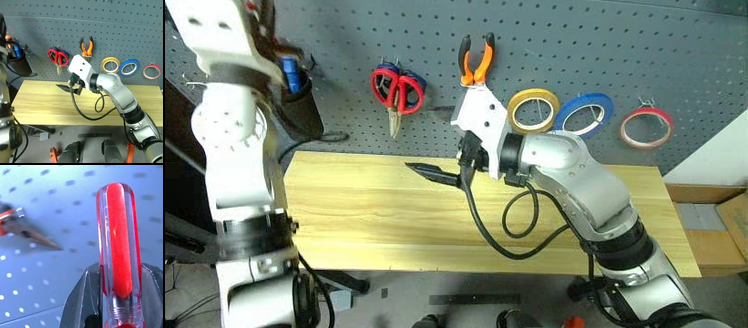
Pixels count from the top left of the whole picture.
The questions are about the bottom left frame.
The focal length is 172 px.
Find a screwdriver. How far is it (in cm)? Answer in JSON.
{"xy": [117, 240], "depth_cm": 9.4}
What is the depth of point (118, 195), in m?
0.097
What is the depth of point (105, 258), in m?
0.096
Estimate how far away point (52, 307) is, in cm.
20.3
